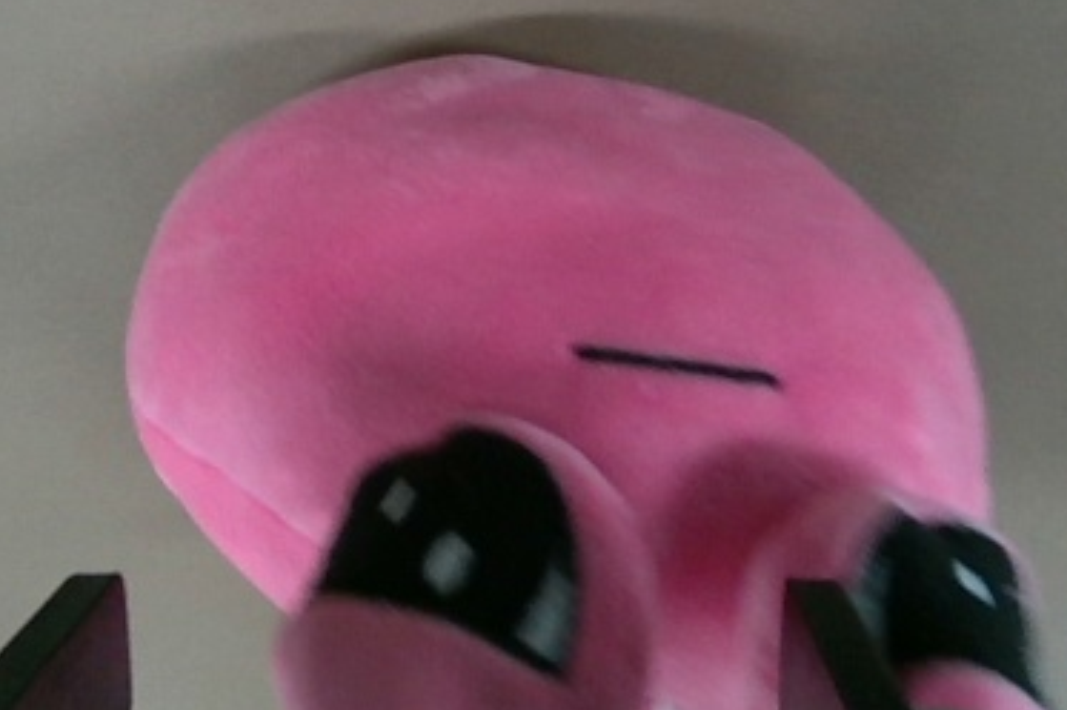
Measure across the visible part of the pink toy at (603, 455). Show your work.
Physical span ≈ 14.9 cm
Endpoints: (227, 553), (972, 361)
Apparent span = √((972 - 227)² + (553 - 361)²) = 769 px
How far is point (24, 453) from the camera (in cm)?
33.8
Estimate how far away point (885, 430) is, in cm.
18.3
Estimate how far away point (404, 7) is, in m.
0.284
